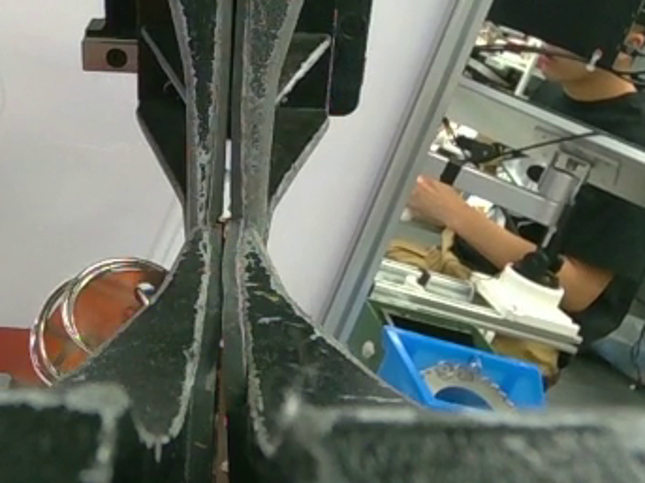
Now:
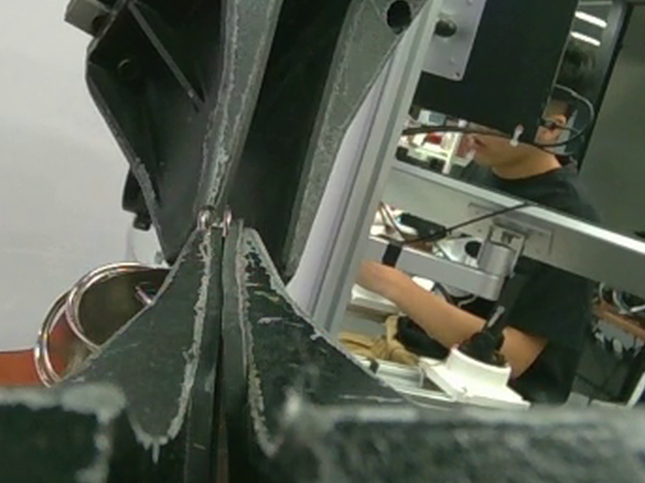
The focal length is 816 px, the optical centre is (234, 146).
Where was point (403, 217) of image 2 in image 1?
[459, 139]
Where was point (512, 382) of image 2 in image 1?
[564, 305]
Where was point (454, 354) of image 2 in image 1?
[507, 271]
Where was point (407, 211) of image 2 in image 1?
[467, 131]
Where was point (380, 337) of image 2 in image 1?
[435, 248]
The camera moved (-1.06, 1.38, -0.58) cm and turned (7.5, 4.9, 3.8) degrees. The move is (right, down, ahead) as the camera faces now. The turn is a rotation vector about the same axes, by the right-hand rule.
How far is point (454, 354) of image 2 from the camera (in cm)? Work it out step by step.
Same point in image 1: (507, 271)
Lens distortion: small
Corrected for the turn = (507, 271) rotated by (-7.5, -4.9, -3.8) degrees = (449, 362)
Disparity in y = 362 - 354 = 8 px, too small to triangulate
Depth ≈ 148.2 cm
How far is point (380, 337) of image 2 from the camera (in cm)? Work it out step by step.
Same point in image 1: (435, 248)
Lens distortion: small
Corrected for the turn = (435, 248) rotated by (-7.5, -4.9, -3.8) degrees = (376, 345)
Disparity in y = 345 - 337 = 8 px, too small to triangulate
Depth ≈ 158.3 cm
